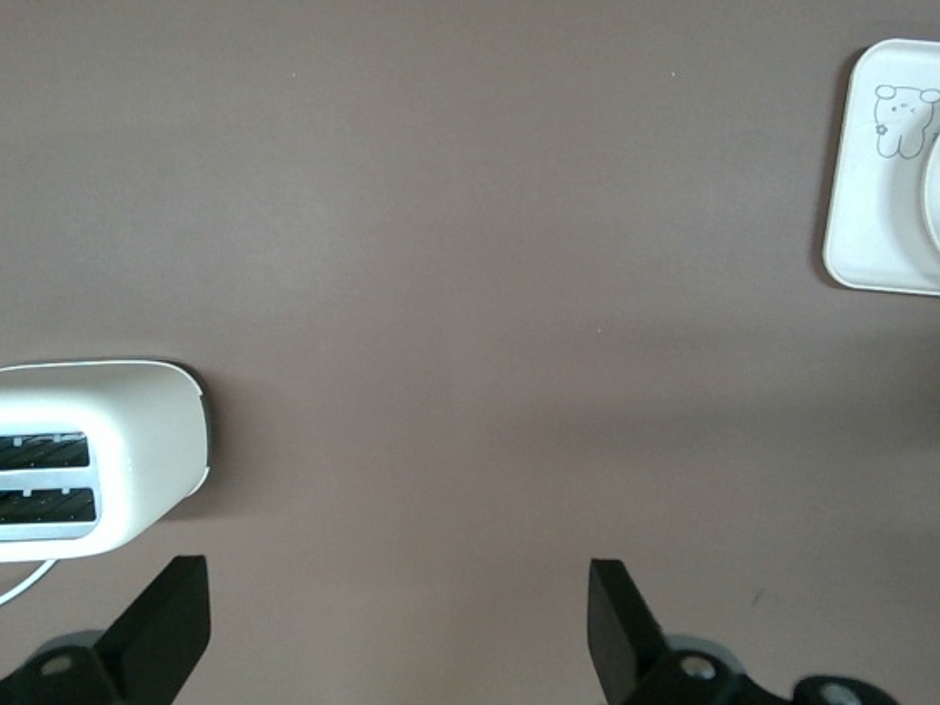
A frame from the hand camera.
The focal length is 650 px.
whats the distance to the cream toaster near (50,465) from the gripper fingers
Options: 188.2 centimeters | 42.3 centimeters | 397.1 centimeters | 89.2 centimeters
42.3 centimeters

